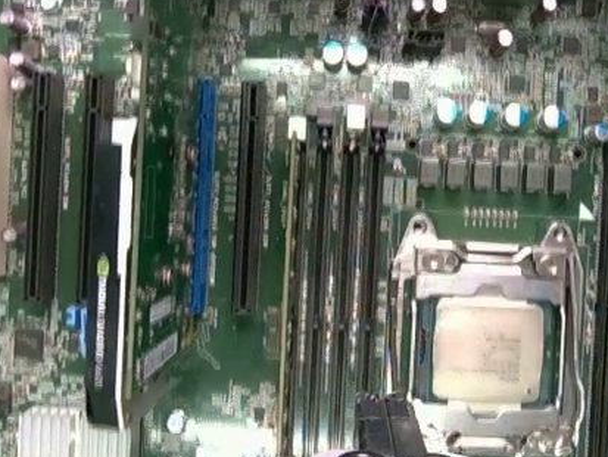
Seen from the camera, pixel (311, 44) lies at a depth of 232 millimetres.
The estimated depth of the cpu cover located at (485, 271) from the camera is 224 millimetres.
Measured from the camera, pixel (409, 243) is 230 millimetres away.
distance from pixel (458, 429) to the cpu cover located at (485, 271) is roughly 62 millimetres
